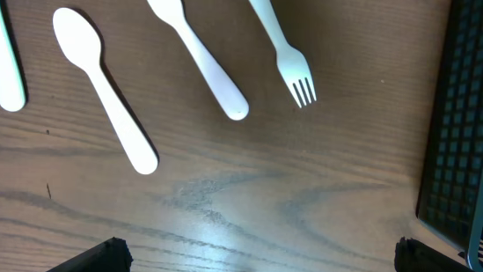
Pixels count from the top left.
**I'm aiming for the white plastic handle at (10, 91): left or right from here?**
My answer: left.

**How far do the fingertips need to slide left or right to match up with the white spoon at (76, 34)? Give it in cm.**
Just about 17 cm to the left.

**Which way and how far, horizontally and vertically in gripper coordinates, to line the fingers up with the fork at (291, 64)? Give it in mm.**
The in-plane displacement from the gripper axis to the fork at (291, 64) amounts to 29 mm to the right and 31 mm up.

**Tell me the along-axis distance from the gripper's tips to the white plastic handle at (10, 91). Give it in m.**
Around 0.18 m forward.

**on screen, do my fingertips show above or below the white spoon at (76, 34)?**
The fingertips appear below the white spoon at (76, 34) in the photo.

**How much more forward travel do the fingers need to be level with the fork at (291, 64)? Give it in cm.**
20 cm from the fingertips.

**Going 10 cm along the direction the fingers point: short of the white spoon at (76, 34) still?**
Yes

